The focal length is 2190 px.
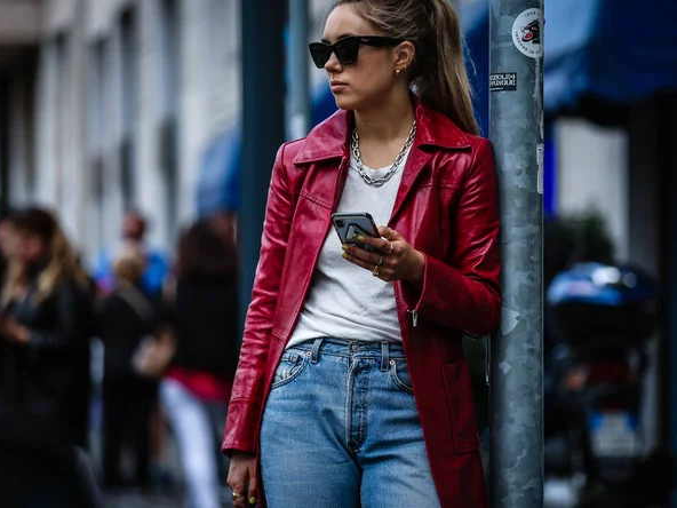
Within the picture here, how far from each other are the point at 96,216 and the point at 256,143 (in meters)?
42.8

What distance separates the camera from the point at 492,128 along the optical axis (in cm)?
538

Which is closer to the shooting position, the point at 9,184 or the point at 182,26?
the point at 182,26

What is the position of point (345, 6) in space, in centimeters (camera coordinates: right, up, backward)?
(2, 60, -529)

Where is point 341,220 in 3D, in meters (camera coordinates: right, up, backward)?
(0.01, 0.07, -4.59)

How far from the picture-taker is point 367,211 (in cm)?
523

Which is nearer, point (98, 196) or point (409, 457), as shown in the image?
point (409, 457)

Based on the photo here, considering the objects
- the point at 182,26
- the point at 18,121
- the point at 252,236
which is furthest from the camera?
the point at 18,121

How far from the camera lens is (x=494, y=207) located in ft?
17.1

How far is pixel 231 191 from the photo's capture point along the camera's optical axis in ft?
70.2

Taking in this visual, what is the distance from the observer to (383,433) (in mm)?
5082

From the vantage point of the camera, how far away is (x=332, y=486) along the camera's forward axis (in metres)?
5.14

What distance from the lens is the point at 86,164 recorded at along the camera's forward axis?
48.1m

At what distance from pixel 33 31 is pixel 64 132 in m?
7.77

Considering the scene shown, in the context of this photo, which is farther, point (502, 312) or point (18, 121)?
point (18, 121)

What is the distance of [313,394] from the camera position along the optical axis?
5141 mm

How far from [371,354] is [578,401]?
528 cm

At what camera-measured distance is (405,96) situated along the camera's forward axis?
5401 mm

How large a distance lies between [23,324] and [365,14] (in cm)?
736

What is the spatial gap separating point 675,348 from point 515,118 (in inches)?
286

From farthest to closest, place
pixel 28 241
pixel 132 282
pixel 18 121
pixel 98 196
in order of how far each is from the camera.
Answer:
pixel 18 121
pixel 98 196
pixel 132 282
pixel 28 241

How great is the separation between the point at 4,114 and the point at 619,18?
6912 centimetres

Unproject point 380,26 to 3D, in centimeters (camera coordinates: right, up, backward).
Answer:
(10, 54, -523)
